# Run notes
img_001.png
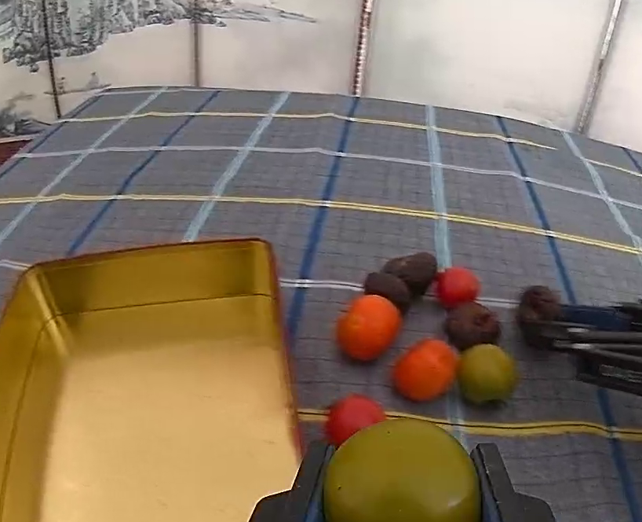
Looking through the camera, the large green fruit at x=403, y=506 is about 84 millimeters away.
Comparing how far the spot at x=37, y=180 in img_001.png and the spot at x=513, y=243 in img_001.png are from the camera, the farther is the spot at x=37, y=180 in img_001.png.
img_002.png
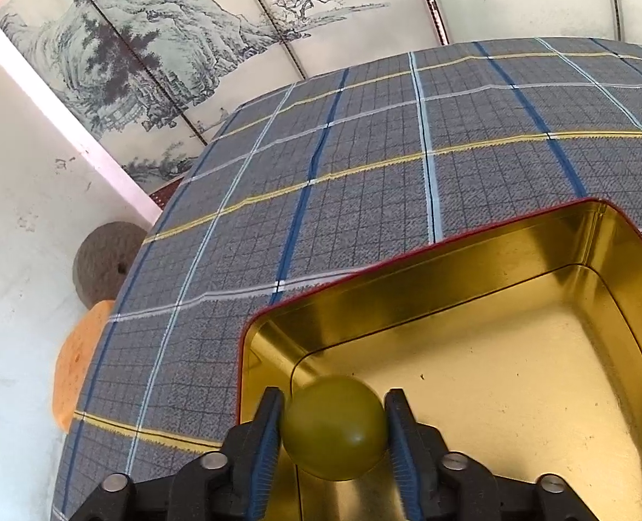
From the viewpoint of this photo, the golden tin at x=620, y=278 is 107 millimeters away.
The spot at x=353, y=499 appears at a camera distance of 118 millimeters.
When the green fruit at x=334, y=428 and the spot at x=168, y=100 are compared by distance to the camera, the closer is the green fruit at x=334, y=428.
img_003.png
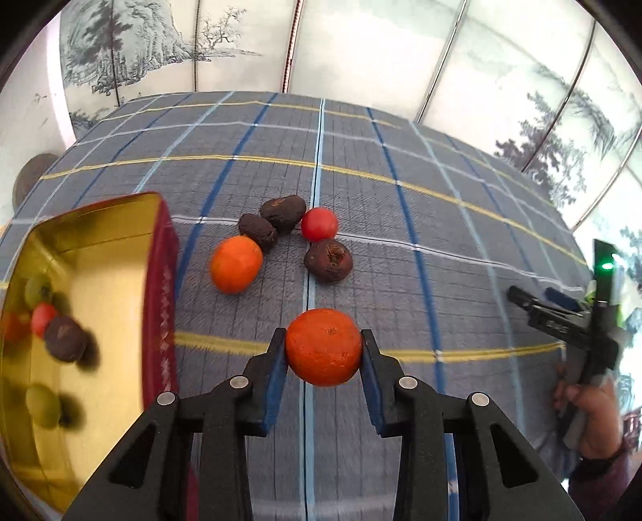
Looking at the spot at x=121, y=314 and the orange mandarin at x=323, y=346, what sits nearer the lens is the orange mandarin at x=323, y=346.
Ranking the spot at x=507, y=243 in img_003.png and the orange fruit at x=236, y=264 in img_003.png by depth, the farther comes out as the spot at x=507, y=243 in img_003.png.
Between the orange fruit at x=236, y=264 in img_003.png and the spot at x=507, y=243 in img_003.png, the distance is 353 millimeters.
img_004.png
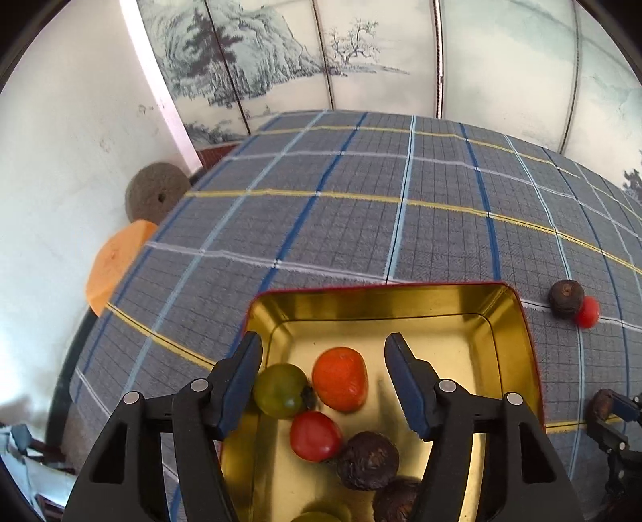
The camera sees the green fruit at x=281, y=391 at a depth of 131 millimeters.
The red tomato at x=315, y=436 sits 114 millimeters from the camera.
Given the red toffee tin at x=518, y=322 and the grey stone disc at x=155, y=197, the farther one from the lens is the grey stone disc.
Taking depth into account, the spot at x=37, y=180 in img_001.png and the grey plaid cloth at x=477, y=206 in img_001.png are 480 millimeters apart.
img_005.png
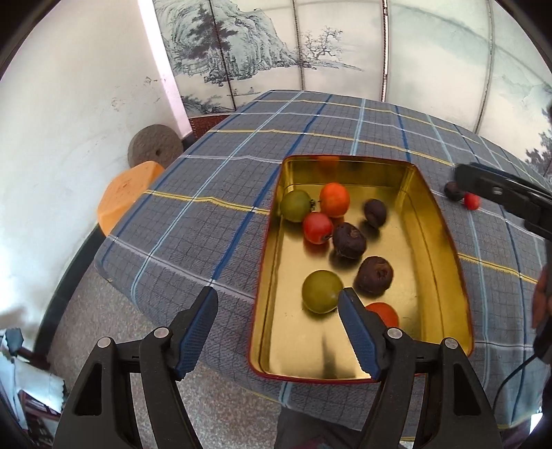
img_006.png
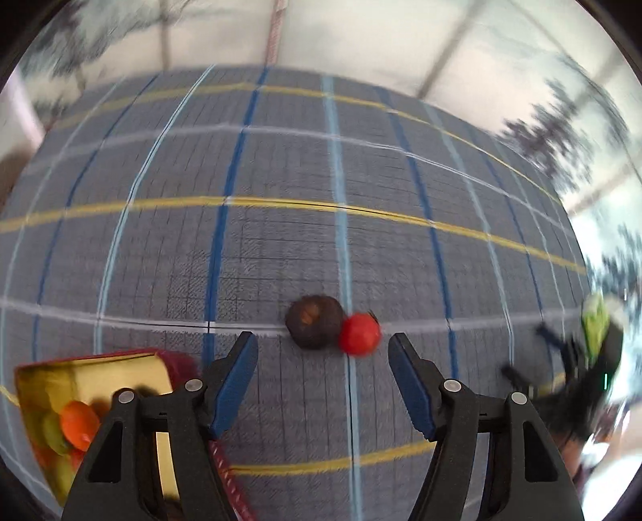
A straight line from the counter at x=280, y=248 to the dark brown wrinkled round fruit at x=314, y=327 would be 74 millimeters long.
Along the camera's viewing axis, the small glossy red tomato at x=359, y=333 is 159 millimeters out.
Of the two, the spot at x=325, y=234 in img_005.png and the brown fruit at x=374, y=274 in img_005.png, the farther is the spot at x=325, y=234 in img_005.png.
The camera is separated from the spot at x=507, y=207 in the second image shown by 183 millimeters.
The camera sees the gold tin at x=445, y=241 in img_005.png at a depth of 159 millimeters.
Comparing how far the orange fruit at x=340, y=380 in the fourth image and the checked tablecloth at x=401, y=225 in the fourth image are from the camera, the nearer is the orange fruit.
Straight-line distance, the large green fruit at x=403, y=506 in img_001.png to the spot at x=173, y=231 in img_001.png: 348 millimeters.
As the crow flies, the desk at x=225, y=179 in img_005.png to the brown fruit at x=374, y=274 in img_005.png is 247 millimeters.
